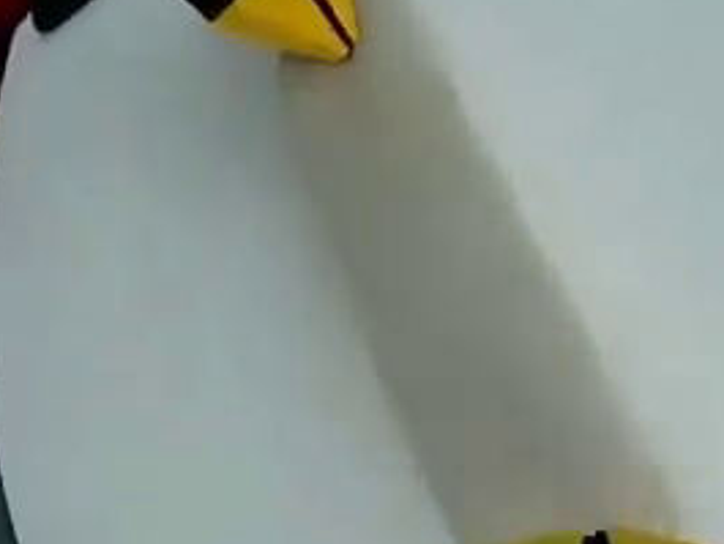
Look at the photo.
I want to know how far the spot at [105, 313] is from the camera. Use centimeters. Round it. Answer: I'd say 26 centimeters.
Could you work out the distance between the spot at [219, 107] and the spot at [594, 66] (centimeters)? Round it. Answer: They're about 17 centimeters apart.
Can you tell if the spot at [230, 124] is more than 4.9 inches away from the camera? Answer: Yes.
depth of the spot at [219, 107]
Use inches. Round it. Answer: About 11 inches.
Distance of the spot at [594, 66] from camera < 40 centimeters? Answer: Yes.
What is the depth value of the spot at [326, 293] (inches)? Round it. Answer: It's about 8 inches away.
